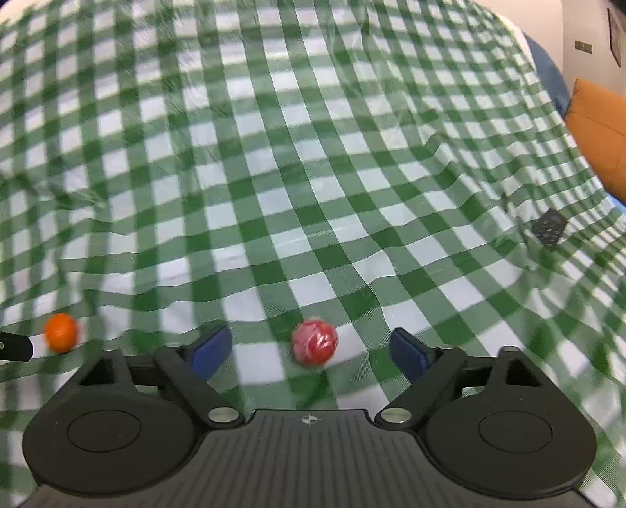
Depth of the red fruit seen at (313, 337) from the viewer? Answer in a sentence.

It's 18.0 cm away.

What's the grasp width for the red fruit seen at (313, 337)? Tell me briefly.

2.9 cm

